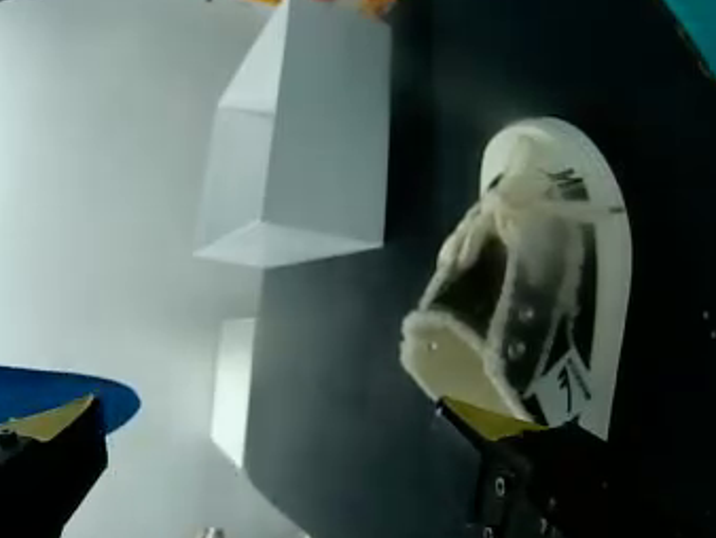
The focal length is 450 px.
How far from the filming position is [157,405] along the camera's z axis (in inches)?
59.31

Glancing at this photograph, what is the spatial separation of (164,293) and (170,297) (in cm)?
2.9

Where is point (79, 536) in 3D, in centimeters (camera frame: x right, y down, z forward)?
(-99.6, 105.8, 123.7)

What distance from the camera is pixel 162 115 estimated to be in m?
1.633

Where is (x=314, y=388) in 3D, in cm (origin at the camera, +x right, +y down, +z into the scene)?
(-5.4, 15.9, 57.8)

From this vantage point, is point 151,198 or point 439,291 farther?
point 151,198

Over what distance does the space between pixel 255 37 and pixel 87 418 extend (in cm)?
217.4

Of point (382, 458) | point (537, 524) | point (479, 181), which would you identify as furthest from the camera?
point (382, 458)

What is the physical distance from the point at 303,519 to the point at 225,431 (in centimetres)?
101.7

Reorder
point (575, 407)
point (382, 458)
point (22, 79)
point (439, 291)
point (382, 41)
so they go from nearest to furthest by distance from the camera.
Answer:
1. point (575, 407)
2. point (439, 291)
3. point (382, 458)
4. point (382, 41)
5. point (22, 79)

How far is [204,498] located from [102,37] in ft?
6.591

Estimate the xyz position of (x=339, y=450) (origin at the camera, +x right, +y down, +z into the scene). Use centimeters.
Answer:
(-1.5, 21.3, 49.7)

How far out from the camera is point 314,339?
1.984 ft

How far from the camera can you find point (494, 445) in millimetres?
94

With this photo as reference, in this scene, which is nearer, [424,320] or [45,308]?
[424,320]

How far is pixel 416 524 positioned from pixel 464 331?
0.819 ft

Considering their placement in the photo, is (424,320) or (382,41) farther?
(382,41)

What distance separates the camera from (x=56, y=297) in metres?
1.365

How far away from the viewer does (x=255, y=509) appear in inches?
64.58

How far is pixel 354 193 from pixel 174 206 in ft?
4.468

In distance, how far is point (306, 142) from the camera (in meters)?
0.450

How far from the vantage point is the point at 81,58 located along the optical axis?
147.0 cm

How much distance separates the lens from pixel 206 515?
1.530 metres
